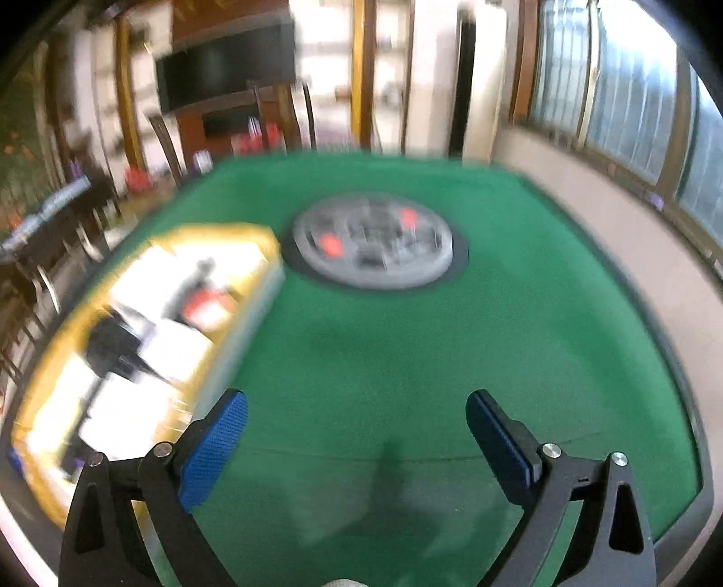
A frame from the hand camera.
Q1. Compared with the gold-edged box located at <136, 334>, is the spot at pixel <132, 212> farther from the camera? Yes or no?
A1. Yes.

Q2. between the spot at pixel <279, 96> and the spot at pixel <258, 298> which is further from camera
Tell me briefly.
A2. The spot at pixel <279, 96> is deeper.

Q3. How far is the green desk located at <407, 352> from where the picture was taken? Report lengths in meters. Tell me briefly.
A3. The depth is 0.214 metres.

